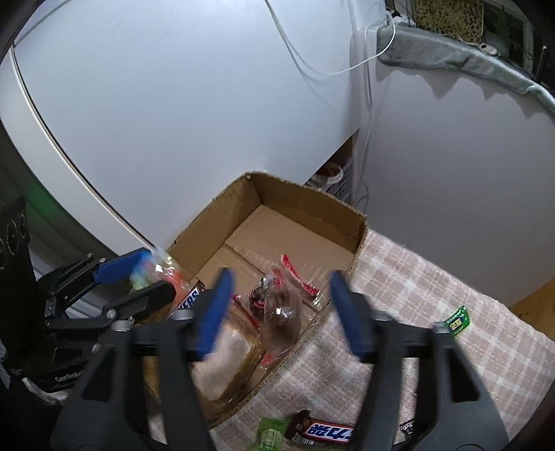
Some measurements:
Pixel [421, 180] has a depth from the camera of 0.551 m.
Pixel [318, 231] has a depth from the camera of 0.251 m.
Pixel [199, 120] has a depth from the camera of 0.243 m.
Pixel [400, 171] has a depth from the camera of 0.594 m.
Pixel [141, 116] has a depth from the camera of 0.183 m.
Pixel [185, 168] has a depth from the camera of 0.261 m.
